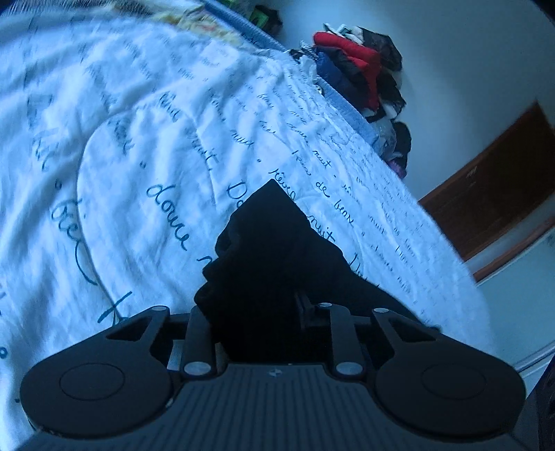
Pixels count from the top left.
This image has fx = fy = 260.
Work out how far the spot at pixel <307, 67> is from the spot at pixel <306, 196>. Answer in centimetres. 82.7 centimetres
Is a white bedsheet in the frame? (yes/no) Yes
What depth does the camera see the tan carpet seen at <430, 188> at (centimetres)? No tan carpet visible
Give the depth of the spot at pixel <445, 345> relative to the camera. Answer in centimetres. 6.2 centimetres
